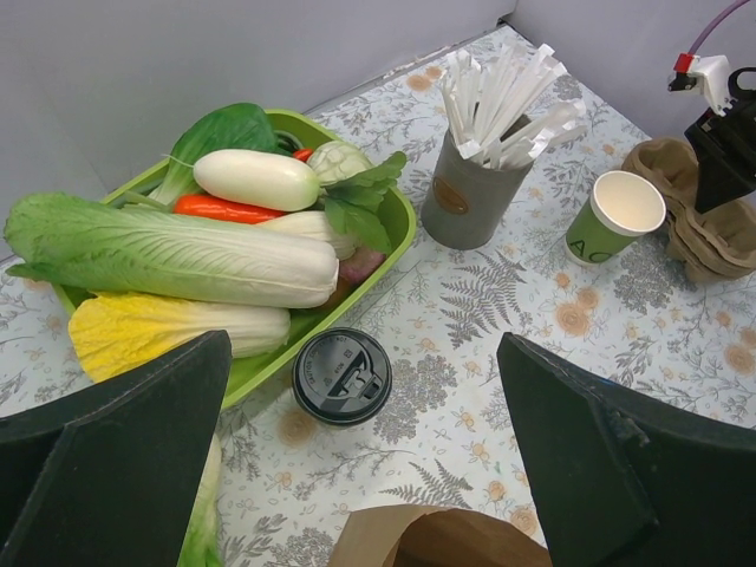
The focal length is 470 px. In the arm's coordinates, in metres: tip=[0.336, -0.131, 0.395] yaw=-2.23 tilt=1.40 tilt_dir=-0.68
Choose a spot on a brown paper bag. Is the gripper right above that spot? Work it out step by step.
Brown paper bag: at (453, 528)
Going straight down, the gripper lands at: (330, 485)
Offset right in the image ~ 0.050 m
Offset up in the image ~ -0.050 m
Image right, in the arm's axes = (cos(yaw), sin(yaw)) = (cos(-2.23), sin(-2.23)) = (-0.612, -0.790)
Image up, in the arm's axes = (-sin(yaw), cos(yaw)) = (0.790, -0.612)
Move = offset right * image right + offset up * image up = 0.050 * (-0.612, -0.790) + (-0.050) * (0.790, -0.612) = (-0.070, -0.009) m
Target = tip + move = (0.336, -0.131) + (-0.070, -0.009) = (0.266, -0.140) m
Distance to move = sqrt((-0.070)**2 + (-0.009)**2) = 0.071 m
Lined up (within 0.02 m)? 0.071 >= 0.02, so no
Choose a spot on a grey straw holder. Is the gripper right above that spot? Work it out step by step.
Grey straw holder: at (468, 197)
Going straight down, the gripper lands at: (330, 485)
Offset right in the image ~ 0.141 m
Offset up in the image ~ 0.294 m
Image right, in the arm's axes = (cos(yaw), sin(yaw)) = (cos(-2.23), sin(-2.23)) = (-0.612, -0.790)
Image up, in the arm's axes = (-sin(yaw), cos(yaw)) = (0.790, -0.612)
Move = offset right * image right + offset up * image up = 0.141 * (-0.612, -0.790) + 0.294 * (0.790, -0.612) = (0.146, -0.291) m
Target = tip + move = (0.336, -0.131) + (0.146, -0.291) = (0.482, -0.422) m
Distance to move = sqrt(0.146**2 + (-0.291)**2) = 0.326 m
Lined up (within 0.02 m)? 0.326 >= 0.02, so no
